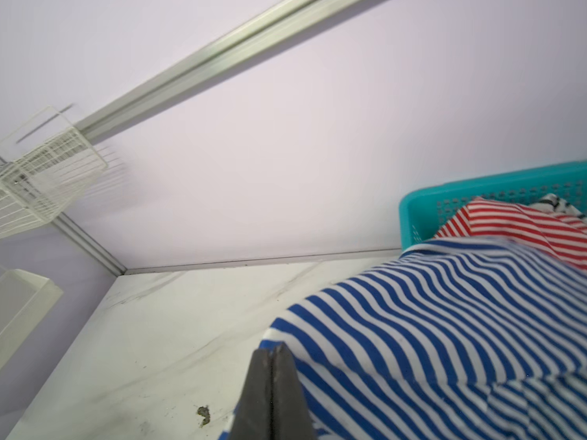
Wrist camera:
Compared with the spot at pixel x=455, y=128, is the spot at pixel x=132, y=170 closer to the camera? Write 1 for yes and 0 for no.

0

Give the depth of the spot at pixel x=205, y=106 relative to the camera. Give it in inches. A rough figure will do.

That's 15 inches.

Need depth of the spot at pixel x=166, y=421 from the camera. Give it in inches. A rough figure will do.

About 17 inches from the camera.

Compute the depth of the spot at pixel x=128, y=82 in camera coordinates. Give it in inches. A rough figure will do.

Approximately 15 inches.

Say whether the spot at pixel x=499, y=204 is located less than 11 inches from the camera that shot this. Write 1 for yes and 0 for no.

0

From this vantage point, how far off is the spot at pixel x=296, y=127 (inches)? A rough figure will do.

I'd estimate 15 inches.

